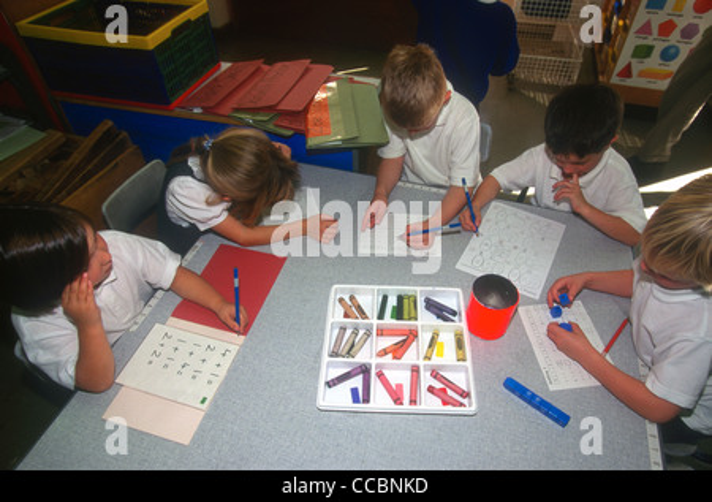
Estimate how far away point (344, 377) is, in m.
0.928
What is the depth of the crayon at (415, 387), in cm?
91.4
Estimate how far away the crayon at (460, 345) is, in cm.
96.8
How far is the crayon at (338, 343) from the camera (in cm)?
97.8
